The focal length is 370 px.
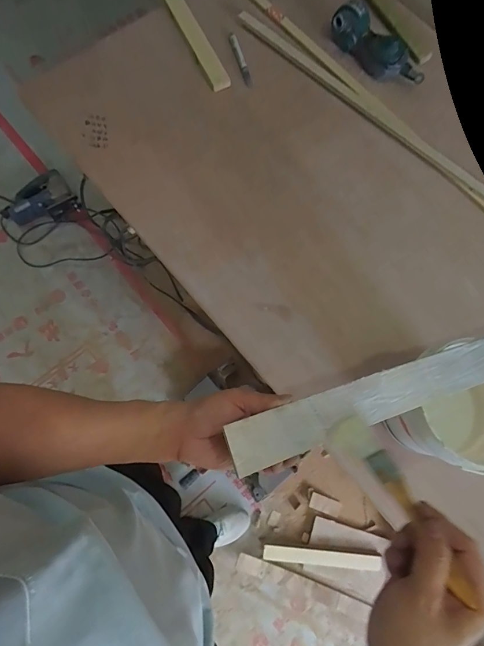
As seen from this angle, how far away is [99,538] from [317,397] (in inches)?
9.38

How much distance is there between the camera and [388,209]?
0.690 metres

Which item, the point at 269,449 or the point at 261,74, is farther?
the point at 261,74

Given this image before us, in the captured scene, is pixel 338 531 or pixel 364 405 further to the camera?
pixel 338 531

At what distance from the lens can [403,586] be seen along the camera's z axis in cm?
28.2

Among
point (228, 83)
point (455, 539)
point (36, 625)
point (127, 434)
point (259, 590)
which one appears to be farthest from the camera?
point (259, 590)

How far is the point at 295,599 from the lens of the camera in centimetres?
112.8

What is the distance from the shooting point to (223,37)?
0.800m

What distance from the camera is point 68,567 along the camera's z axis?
22.4 centimetres

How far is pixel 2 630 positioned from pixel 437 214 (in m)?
0.812

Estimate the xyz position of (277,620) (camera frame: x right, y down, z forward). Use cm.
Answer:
(11.3, 95.2, 111.5)

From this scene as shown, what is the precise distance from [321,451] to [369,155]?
0.956 metres

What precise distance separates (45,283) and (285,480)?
117.6 centimetres

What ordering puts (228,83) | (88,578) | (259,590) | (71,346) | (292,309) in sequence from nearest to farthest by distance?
(88,578) < (292,309) < (228,83) < (259,590) < (71,346)

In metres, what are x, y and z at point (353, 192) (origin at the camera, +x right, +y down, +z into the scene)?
(0.206, -0.238, 0.693)

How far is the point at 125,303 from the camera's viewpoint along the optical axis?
4.693 feet

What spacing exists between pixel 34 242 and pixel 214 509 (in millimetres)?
1237

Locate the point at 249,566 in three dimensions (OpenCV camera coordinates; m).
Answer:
(0.024, 0.778, 1.123)

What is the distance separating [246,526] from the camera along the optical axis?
1166 millimetres

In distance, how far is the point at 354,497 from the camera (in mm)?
1215

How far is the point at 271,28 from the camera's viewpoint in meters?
0.828

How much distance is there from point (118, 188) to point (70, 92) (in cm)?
86.0

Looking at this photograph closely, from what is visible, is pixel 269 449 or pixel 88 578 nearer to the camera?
pixel 88 578
